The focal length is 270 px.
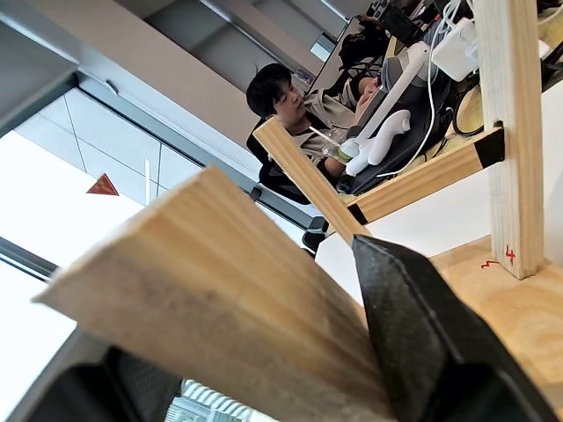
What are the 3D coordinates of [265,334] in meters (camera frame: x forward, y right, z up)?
(0.060, -0.004, -0.024)

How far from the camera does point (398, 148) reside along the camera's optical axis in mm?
578

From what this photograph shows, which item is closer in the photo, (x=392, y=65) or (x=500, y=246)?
(x=500, y=246)

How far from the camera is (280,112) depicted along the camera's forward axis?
1.141m

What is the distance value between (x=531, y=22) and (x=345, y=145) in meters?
0.590

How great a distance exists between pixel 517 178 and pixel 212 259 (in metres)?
0.208

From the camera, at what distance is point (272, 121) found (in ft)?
0.624

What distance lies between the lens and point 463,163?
18.3cm

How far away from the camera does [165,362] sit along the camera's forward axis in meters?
0.057

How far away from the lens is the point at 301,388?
63mm

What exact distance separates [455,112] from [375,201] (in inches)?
16.33

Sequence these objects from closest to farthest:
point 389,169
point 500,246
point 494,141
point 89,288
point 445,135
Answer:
point 89,288 → point 494,141 → point 500,246 → point 445,135 → point 389,169

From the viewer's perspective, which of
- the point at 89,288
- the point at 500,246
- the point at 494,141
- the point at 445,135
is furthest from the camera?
the point at 445,135

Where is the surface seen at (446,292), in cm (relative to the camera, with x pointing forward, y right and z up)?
(5.9, 3.6, -1.4)

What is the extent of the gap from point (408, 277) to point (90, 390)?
0.226ft

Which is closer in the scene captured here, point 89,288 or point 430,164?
point 89,288

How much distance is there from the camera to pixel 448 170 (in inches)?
7.37

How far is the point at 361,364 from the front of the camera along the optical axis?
71mm

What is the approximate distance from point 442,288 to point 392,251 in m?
0.014

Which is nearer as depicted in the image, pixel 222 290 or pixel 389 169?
pixel 222 290

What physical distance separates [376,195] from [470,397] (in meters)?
0.169

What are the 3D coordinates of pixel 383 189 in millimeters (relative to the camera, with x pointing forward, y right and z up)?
(203, 78, 28)

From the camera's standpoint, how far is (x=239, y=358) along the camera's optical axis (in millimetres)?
60
